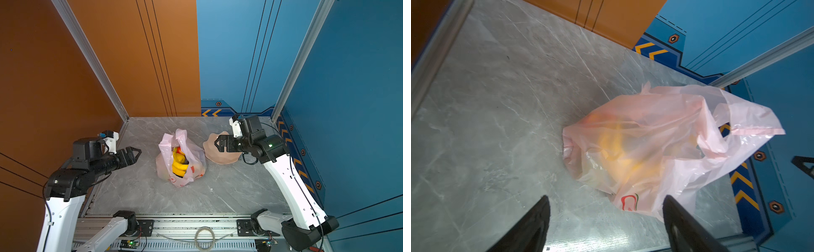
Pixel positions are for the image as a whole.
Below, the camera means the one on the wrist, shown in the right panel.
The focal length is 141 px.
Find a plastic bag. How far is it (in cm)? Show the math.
Location: (650, 140)
Opposite edges: (598, 189), (745, 100)
Apparent size = √((745 - 598)² + (189 - 100)²) = 172 px
Actual size ≈ 29.5 cm
Distance from the camera = focal length · actual size / apparent size = 141 · 29.5 / 172 = 24.2 cm
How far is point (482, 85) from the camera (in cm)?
36.1
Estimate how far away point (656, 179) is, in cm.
22.4
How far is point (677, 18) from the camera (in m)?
0.548
